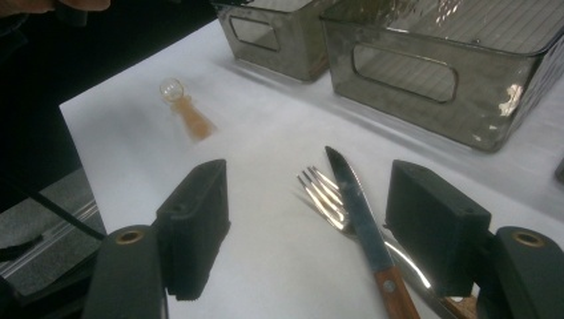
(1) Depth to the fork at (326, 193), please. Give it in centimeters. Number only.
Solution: 21.2
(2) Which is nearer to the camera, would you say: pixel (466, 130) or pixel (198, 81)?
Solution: pixel (466, 130)
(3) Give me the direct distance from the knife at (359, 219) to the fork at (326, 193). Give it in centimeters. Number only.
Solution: 3.6
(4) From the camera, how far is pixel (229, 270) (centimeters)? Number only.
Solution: 19.0
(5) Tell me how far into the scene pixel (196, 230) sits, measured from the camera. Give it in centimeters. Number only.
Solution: 7.0
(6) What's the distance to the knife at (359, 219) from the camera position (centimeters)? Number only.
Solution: 18.3
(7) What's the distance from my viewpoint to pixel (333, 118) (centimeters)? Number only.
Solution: 26.3
